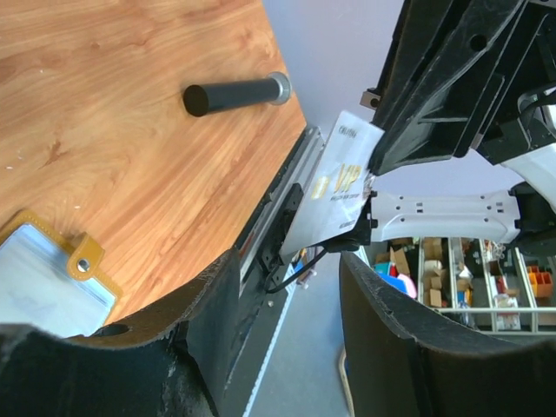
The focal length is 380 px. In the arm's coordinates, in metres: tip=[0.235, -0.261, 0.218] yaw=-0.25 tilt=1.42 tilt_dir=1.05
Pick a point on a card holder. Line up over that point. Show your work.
Card holder: pixel (33, 281)
Spot straight below the gripper: (17, 290)
Gap right in the image ≈ 0.008 m
Gap up in the image ≈ 0.007 m
Image right, in the arm's axes = (cos(yaw), sin(yaw)) = (cos(-0.25), sin(-0.25)) = (0.969, -0.247)
Image up, in the arm's axes = (-sin(yaw), cos(yaw)) = (0.247, 0.969)
Move = gap right × image right + gap up × image up = 0.008 × (0.969, -0.247) + 0.007 × (0.247, 0.969) = (0.009, 0.005) m
New position = tip + move = (0.235, -0.261) + (0.009, 0.005) = (0.244, -0.256) m
Distance to move = √(0.009² + 0.005²) = 0.010 m
Lined up already (within 0.02 m)? 0.010 < 0.02, so yes
